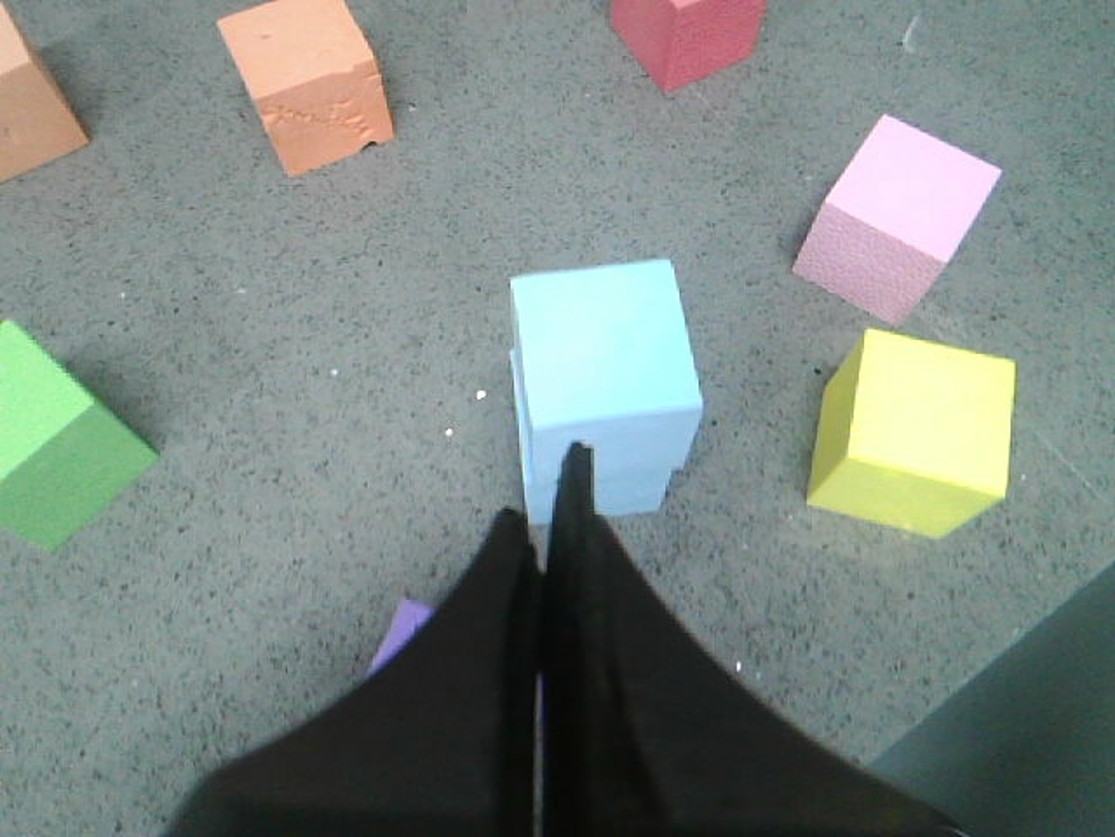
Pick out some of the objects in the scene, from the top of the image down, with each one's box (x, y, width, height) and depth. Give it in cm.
1. orange cube: [218, 0, 176, 176], 41.8 cm
2. orange cube: [0, 3, 89, 178], 44.9 cm
3. pink cube: [793, 115, 209, 209], 38.5 cm
4. light blue cube: [510, 260, 192, 263], 28.5 cm
5. green cube: [0, 321, 157, 228], 34.7 cm
6. yellow cube: [807, 330, 209, 207], 33.5 cm

